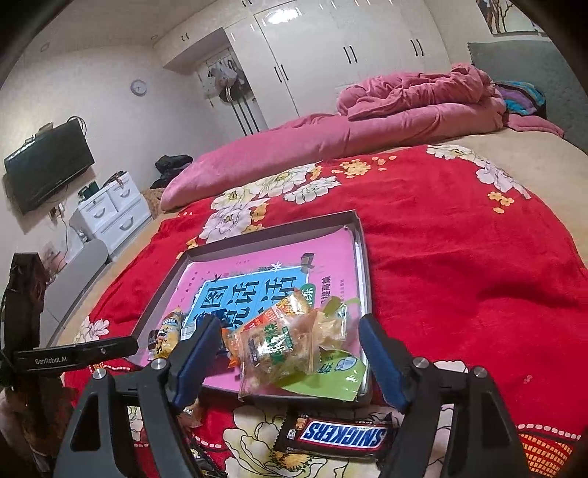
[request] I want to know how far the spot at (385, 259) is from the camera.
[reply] 23.3 cm
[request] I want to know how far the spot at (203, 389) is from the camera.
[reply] 16.6 cm
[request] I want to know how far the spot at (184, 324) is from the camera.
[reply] 27.7 cm
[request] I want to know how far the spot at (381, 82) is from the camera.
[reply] 64.8 cm
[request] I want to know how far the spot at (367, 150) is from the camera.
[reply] 57.2 cm
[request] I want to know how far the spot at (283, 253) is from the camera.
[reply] 31.6 cm
